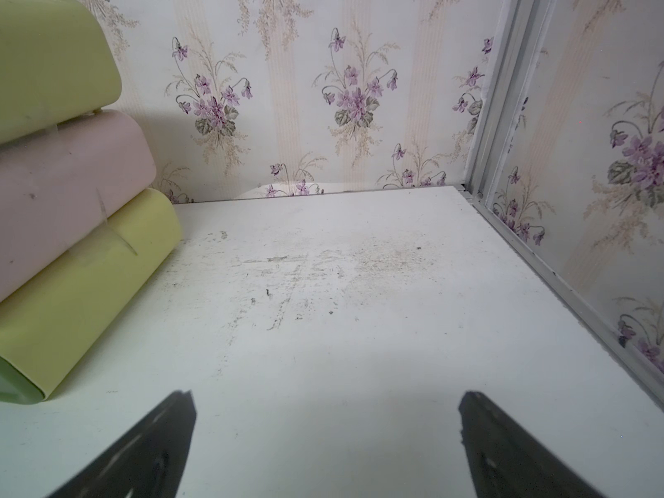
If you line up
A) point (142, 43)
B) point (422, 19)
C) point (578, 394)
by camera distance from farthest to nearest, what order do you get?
point (422, 19), point (142, 43), point (578, 394)

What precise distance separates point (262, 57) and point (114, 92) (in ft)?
0.724

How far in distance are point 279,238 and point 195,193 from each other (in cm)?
21.9

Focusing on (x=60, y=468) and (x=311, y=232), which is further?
(x=311, y=232)

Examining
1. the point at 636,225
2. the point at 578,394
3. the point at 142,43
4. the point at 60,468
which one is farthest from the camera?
the point at 142,43

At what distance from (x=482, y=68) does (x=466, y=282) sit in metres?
0.335

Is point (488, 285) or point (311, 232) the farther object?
point (311, 232)

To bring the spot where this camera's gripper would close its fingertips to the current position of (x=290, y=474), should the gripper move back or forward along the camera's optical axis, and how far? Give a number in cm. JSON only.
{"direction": "forward", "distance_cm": 7.6}

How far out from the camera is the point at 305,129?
1.486 ft

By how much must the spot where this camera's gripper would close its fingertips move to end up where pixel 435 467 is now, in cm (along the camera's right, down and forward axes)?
(6.6, 7.5, 8.0)

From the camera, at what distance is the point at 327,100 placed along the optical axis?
43.6 cm

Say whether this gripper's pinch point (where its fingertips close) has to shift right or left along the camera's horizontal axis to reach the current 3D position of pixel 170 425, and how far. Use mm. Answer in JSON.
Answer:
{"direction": "left", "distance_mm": 45}

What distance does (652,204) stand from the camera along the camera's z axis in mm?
276

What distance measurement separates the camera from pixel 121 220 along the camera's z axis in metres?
0.254

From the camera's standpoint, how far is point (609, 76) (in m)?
0.304

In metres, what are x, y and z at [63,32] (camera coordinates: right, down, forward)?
(-0.196, -0.147, 0.194)

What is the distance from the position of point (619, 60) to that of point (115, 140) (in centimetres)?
49.8

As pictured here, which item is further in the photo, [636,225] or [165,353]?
[636,225]

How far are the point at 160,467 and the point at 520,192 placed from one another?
50.0 centimetres

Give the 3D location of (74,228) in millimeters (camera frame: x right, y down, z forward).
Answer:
(-203, -15, 212)

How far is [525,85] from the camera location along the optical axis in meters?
0.406

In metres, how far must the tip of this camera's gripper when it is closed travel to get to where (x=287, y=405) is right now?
0.124

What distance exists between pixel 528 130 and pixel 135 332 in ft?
1.768

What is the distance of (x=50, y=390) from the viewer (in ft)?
0.659

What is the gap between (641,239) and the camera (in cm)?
28.4

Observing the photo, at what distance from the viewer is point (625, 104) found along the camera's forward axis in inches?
11.54

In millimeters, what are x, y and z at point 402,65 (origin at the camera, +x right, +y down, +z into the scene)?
(106, -260, 428)
